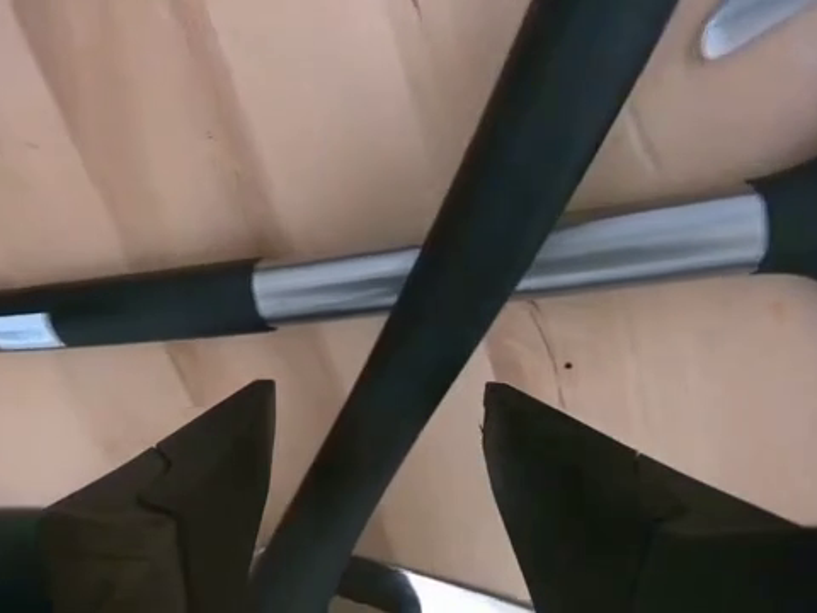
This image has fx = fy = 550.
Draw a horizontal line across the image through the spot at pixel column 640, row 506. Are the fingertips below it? no
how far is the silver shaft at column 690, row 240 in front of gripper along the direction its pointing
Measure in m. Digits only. 0.011
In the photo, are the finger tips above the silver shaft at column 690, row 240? no
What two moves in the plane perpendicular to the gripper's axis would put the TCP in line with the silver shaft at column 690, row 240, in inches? 2.3 right; 1.2 up
